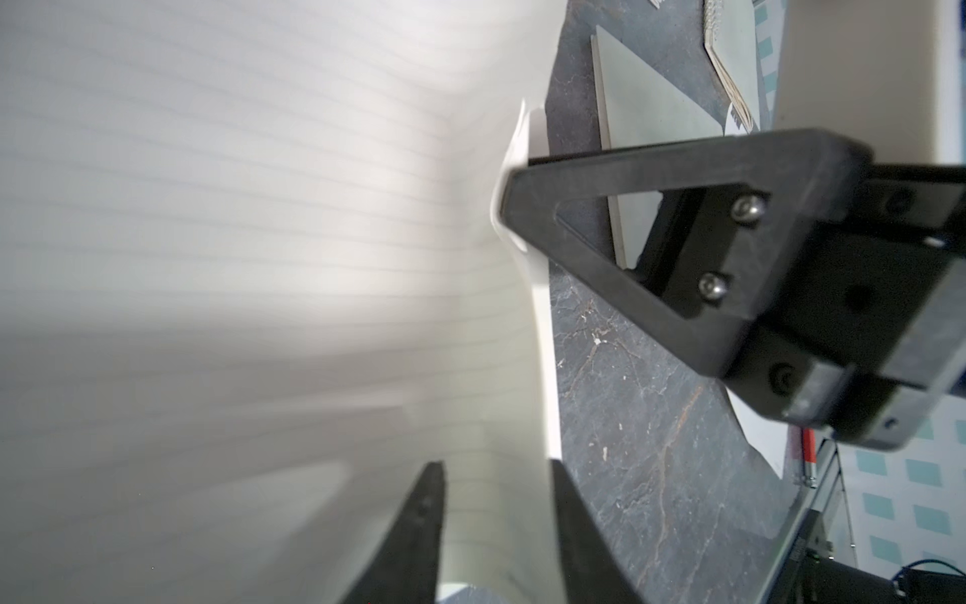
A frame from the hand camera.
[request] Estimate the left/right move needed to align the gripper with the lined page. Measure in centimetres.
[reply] 5.6 cm to the left
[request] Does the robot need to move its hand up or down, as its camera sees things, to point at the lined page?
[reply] Up
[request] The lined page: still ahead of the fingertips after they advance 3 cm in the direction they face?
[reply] No
